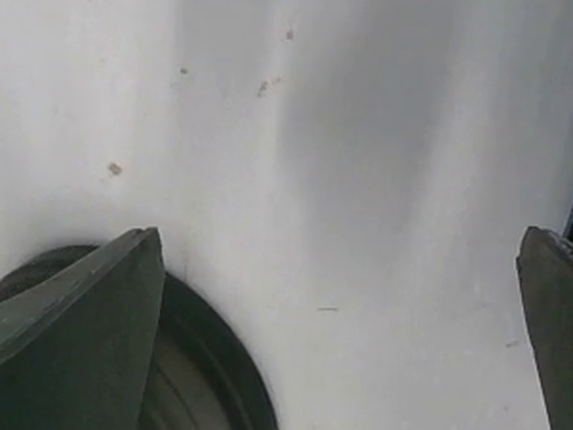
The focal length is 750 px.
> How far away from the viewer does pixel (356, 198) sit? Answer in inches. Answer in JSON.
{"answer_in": 7.3}
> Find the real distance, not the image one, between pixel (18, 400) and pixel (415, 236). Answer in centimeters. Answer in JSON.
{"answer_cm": 11.2}
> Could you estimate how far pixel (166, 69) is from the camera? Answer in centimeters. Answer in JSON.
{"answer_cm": 19.9}
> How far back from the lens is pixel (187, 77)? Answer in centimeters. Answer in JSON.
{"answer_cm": 19.7}
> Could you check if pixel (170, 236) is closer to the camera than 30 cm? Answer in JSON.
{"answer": true}
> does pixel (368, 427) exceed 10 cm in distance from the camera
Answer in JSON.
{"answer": true}
